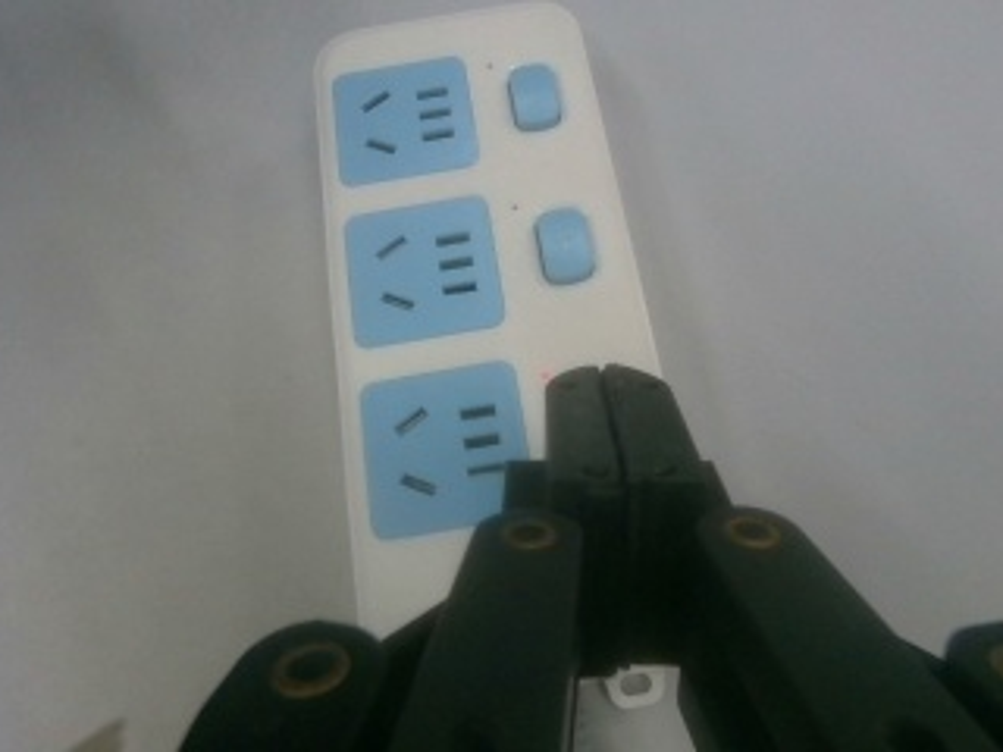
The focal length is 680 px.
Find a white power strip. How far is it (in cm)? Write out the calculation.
Position in the image: (484, 274)
Edges: (336, 331), (642, 300)
Apparent size = √((642 - 336)² + (331 - 300)²) = 308 px
True size ≈ 6.9 cm
Distance from the camera = focal length · true size / apparent size = 680 · 6.9 / 308 = 15.2 cm
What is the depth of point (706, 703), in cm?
7.1
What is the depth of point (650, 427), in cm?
9.3
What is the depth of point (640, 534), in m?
0.081
